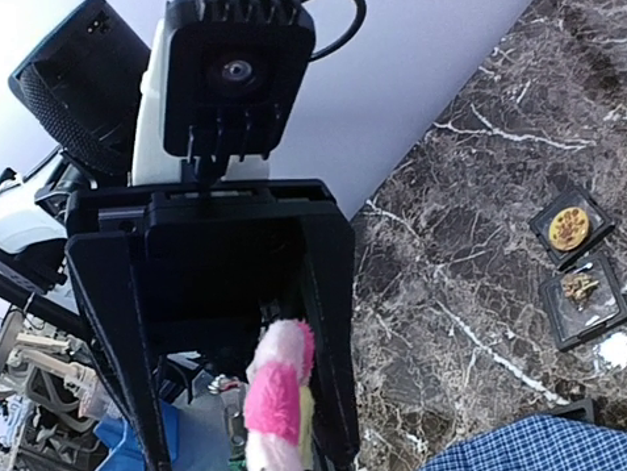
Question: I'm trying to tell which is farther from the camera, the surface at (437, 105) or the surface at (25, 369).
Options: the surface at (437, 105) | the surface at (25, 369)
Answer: the surface at (25, 369)

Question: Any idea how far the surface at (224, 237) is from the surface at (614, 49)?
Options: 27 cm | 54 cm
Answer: 54 cm

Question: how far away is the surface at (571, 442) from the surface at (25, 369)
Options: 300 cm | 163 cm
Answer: 300 cm

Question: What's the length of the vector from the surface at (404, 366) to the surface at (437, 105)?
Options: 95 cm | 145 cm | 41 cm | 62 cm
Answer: 41 cm

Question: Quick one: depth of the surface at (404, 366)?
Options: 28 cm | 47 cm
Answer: 47 cm

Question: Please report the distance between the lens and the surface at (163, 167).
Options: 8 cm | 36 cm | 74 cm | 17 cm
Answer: 17 cm

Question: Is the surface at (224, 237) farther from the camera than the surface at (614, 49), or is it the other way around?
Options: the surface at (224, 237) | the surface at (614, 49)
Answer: the surface at (614, 49)

